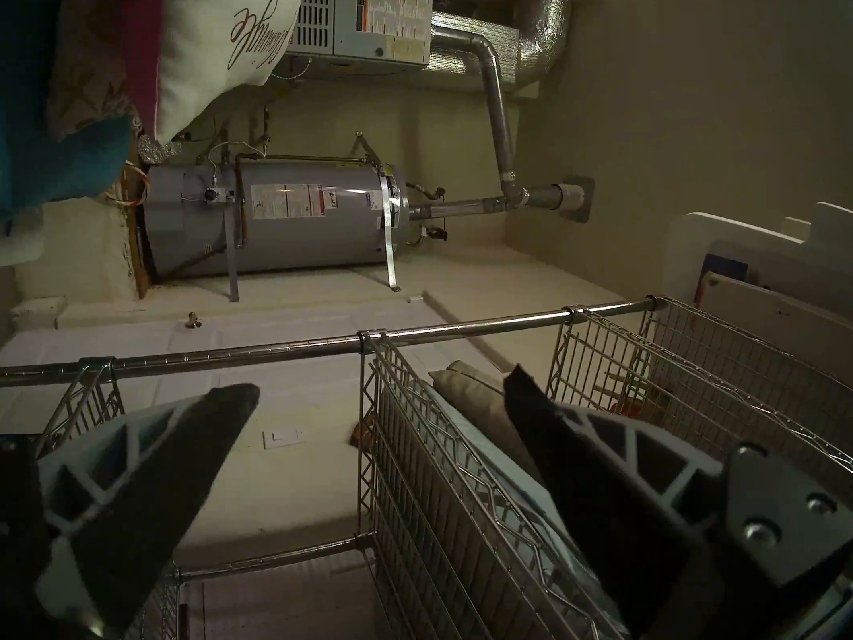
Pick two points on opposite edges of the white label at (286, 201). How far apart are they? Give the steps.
True size ≈ 38.7 cm
Endpoints: (251, 202), (325, 200)
Size in the image = √((325 − 251)² + (202 − 200)²) = 74 px
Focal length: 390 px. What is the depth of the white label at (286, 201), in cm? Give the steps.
Depth = focal length × true size / size in the image = 390 × 38.7 / 74 = 204.0 cm
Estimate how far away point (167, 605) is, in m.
0.562
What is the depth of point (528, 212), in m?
2.903
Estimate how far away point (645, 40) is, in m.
1.830
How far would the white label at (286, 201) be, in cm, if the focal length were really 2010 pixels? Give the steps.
Depth = focal length × true size / size in the image = 2010 × 38.7 / 74 = 1051.2 cm
